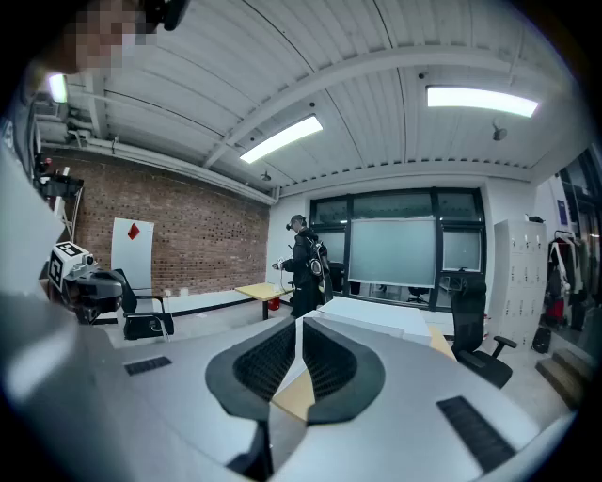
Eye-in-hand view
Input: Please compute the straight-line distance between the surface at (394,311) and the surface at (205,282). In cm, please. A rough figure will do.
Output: 295 cm
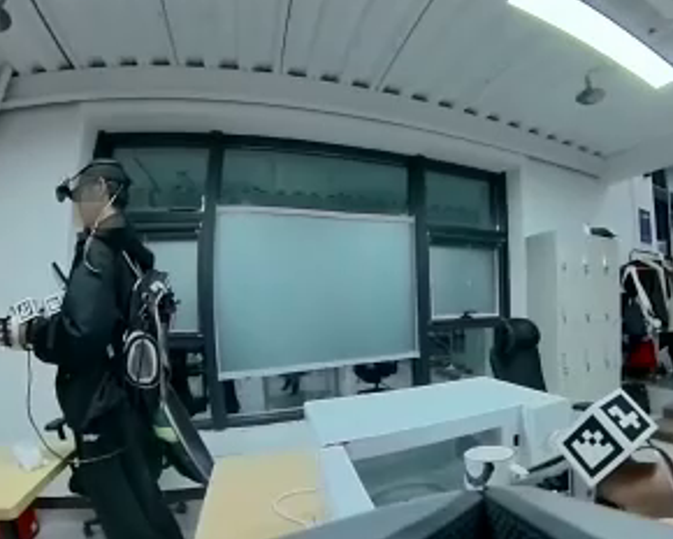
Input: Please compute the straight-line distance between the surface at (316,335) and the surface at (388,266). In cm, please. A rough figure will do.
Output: 85 cm
